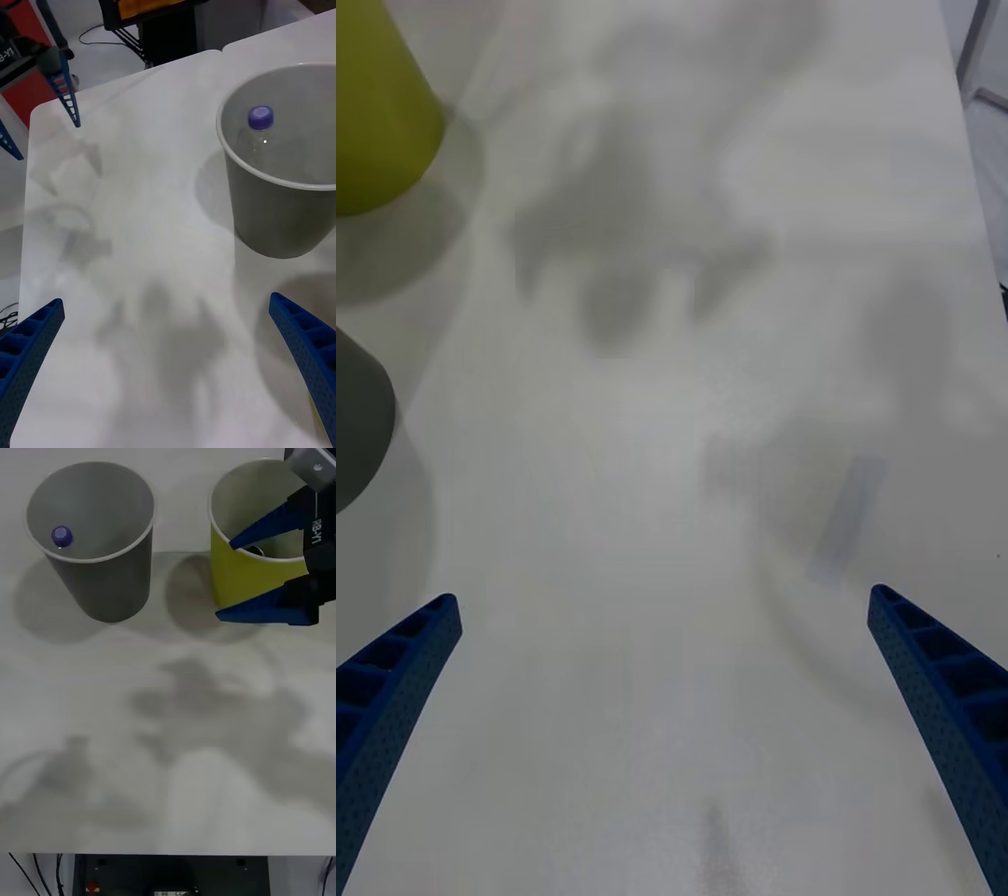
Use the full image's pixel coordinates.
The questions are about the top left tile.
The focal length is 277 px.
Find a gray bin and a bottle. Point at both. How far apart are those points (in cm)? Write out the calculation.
Gray bin: pixel (281, 225), depth ≈ 34.6 cm
Bottle: pixel (260, 118), depth ≈ 35.7 cm
Offset across the image ≈ 14.1 cm
Depth offset = 35.7 - 34.6 = 1.1 cm
Distance = sqrt(offset across the image^2 + depth offset^2) = sqrt(14.1^2 + 1.1^2) = 14.1 cm
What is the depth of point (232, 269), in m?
0.472
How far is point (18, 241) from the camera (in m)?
1.246
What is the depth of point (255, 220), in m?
0.379
